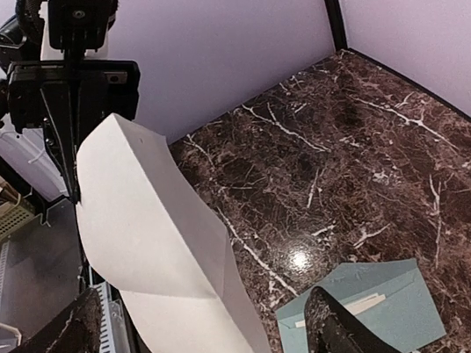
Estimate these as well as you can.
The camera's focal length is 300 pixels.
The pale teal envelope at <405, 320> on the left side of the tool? no
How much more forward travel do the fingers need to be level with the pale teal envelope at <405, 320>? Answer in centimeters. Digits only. 10.7
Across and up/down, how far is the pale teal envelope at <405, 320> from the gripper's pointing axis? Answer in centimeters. right: 26.8 and down: 24.0
